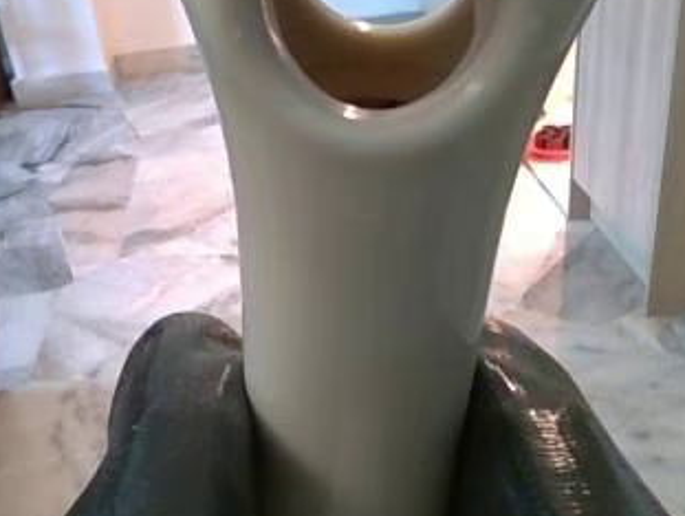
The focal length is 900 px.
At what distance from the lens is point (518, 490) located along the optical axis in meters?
0.071

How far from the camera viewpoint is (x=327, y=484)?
0.261ft

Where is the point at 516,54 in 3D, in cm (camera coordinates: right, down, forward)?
(1.2, -1.4, 6.5)

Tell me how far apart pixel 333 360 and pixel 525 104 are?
2.4 cm

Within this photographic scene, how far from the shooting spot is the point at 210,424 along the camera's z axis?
7.7 centimetres

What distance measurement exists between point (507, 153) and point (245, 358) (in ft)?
0.098

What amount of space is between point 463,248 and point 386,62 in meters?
0.016

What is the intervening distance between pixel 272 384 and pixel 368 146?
0.081ft

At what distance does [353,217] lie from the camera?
6.5 cm

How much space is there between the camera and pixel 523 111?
6.9cm

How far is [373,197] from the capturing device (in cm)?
6.3

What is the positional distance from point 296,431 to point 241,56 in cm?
3.2

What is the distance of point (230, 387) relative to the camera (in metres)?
0.083

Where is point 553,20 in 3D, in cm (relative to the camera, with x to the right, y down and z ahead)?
(1.5, -1.7, 6.7)

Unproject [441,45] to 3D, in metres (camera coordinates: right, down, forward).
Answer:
(0.007, -0.016, 0.070)

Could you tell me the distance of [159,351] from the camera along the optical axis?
3.68 inches

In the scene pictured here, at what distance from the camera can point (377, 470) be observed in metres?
0.078
